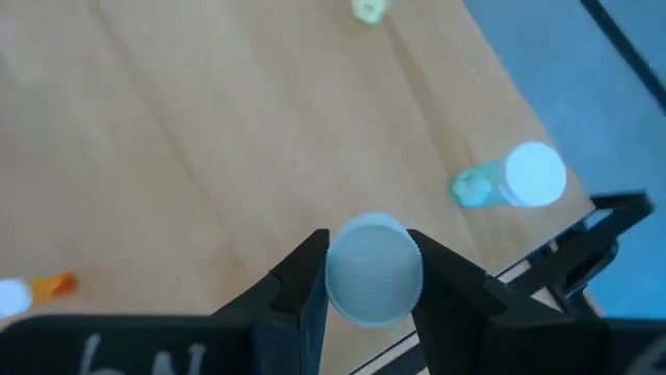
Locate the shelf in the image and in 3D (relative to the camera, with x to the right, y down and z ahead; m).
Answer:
[208, 135], at (-0.069, -0.027, 0.187)

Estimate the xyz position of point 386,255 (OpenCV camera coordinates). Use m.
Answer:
(0.013, 0.017, 0.080)

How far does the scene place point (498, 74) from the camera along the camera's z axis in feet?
0.661

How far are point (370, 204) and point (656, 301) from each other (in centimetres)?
108.7

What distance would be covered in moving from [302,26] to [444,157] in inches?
4.52

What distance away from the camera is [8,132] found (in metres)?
0.320

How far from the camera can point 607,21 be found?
111.0cm

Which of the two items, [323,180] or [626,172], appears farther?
[626,172]

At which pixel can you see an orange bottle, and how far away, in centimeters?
(43, 289), 28.0 centimeters

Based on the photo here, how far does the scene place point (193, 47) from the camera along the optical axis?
0.630ft

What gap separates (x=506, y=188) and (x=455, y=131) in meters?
0.064

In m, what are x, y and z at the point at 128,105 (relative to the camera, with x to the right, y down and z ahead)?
(-0.204, -0.079, 0.332)

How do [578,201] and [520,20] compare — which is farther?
[520,20]

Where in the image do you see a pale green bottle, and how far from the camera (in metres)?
(511,179), 0.138 metres

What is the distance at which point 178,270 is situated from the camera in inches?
12.48

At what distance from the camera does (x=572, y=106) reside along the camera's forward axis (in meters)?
1.031

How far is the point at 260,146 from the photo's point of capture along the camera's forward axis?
0.619ft

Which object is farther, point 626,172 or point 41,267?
point 626,172

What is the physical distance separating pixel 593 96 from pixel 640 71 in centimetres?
20.3

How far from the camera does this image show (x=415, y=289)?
7.9cm
